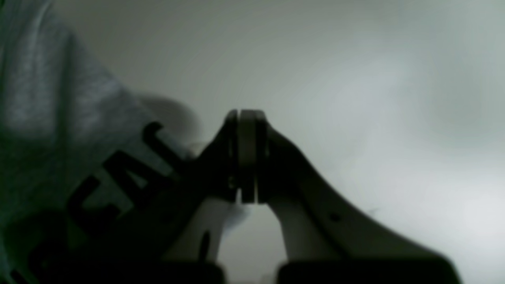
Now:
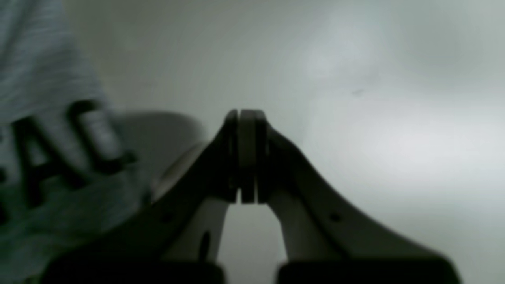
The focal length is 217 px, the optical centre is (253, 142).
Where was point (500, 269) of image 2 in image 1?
out of view
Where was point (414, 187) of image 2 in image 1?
out of view
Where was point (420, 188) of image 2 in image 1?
out of view
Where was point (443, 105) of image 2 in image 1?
[462, 246]
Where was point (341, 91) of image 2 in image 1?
hidden
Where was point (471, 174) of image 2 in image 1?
out of view
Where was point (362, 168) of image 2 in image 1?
out of view
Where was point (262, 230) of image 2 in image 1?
out of view
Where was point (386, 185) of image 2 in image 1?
out of view
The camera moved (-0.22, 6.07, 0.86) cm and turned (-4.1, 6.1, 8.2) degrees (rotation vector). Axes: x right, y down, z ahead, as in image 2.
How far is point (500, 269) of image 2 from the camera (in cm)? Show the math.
In image 1: out of view, so can't triangulate
Depth by eye ≈ 15.2 cm
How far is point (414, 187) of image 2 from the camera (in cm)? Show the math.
In image 1: out of view, so can't triangulate
Depth by eye ≈ 13.6 cm
